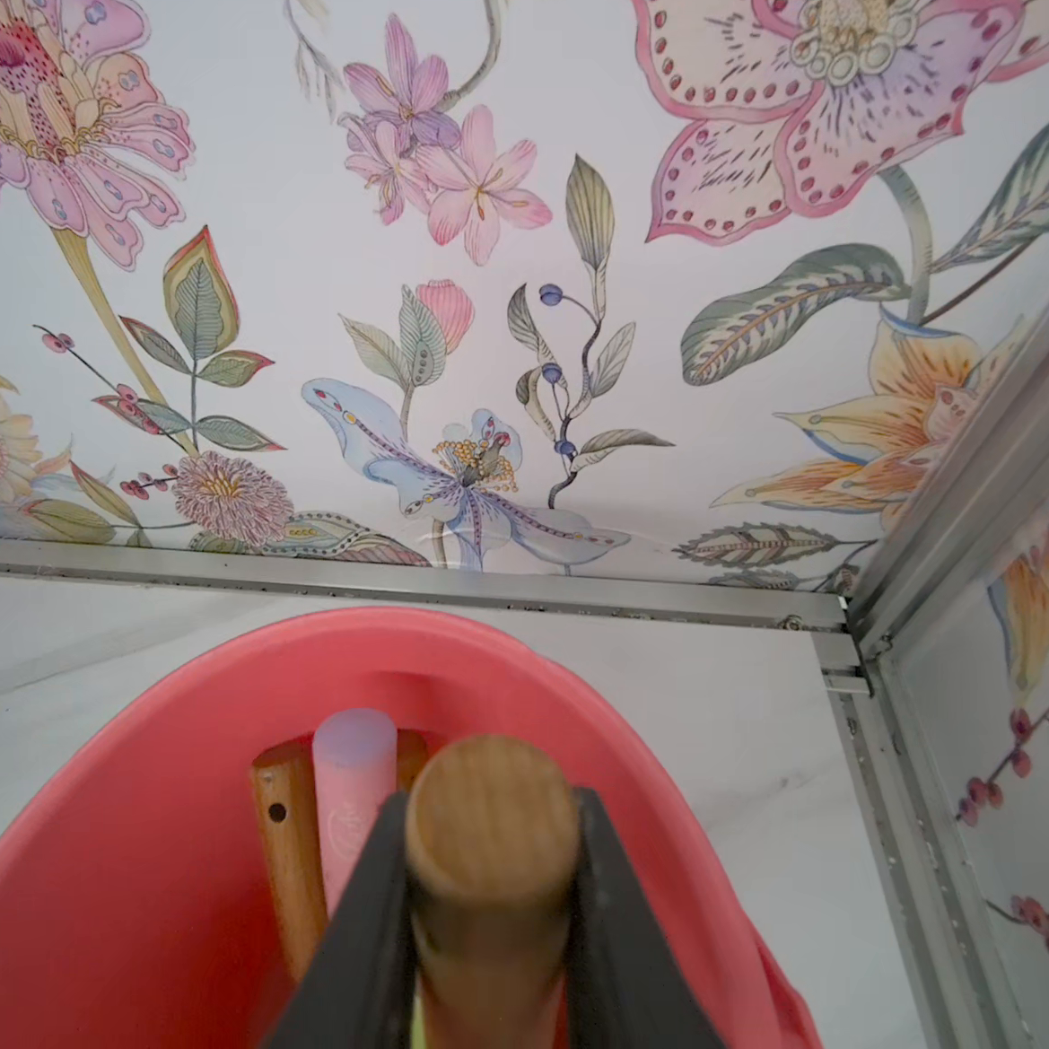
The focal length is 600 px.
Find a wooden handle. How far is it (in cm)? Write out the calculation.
Position in the image: (490, 830)
Endpoints: (412, 892), (570, 892)
Apparent span = 570 − 412 = 158 px
Physical span ≈ 1.9 cm
Depth = focal length × physical span / apparent span = 600 × 1.9 / 158 = 7.2 cm
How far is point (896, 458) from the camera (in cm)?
34.9
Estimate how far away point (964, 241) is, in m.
0.264
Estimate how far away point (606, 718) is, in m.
0.183
